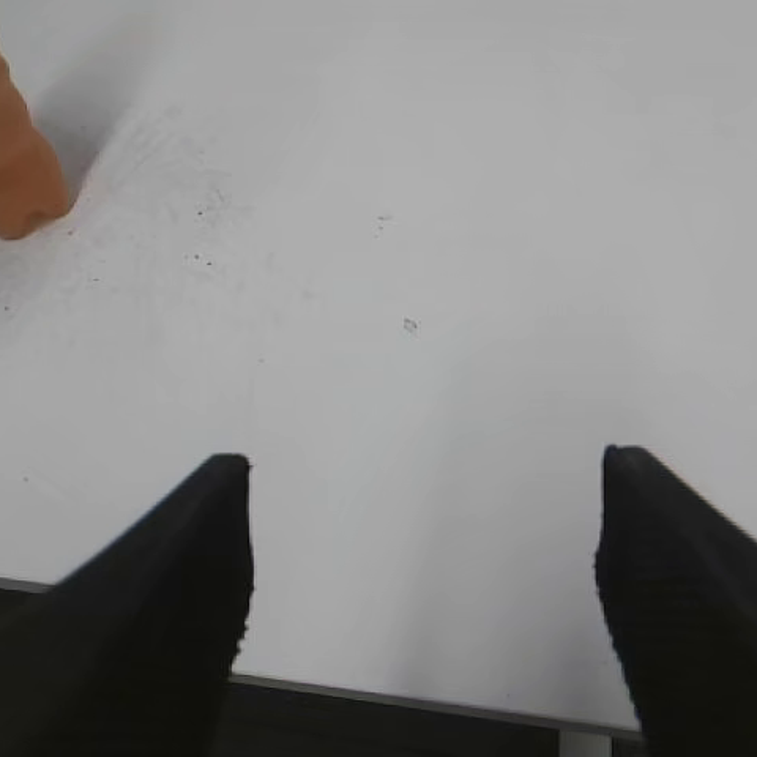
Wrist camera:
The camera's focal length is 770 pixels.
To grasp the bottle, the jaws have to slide left.
